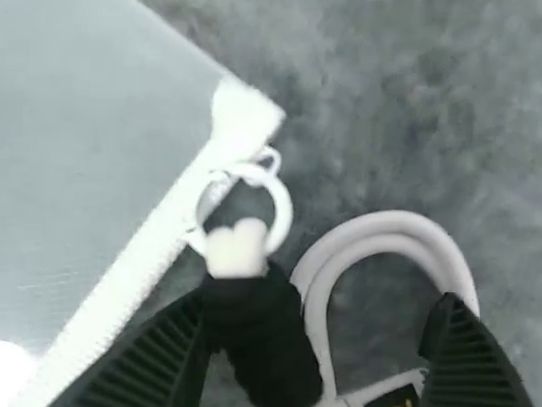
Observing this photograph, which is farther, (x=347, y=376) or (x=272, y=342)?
(x=347, y=376)

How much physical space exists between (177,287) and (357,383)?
6.6 centimetres

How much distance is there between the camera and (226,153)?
13.0 cm

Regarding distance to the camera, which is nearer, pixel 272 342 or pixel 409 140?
pixel 272 342

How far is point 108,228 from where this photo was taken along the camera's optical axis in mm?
134

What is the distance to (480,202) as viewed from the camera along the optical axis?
15.5 cm

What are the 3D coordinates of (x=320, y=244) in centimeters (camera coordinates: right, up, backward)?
(1.4, -1.2, -13.3)

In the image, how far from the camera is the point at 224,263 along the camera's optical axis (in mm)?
107

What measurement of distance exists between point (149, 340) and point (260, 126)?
65 millimetres

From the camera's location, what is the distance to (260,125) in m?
0.132

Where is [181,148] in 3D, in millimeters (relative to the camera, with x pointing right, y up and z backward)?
(-27, 16, -136)

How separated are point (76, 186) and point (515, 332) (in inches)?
5.83

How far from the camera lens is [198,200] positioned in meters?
0.127

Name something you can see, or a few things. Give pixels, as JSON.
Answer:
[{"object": "white looped cord", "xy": [385, 245]}]

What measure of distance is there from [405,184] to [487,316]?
5.2cm

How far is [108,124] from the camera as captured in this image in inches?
5.34

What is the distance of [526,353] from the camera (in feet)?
0.504

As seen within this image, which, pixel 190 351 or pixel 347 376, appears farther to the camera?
pixel 347 376
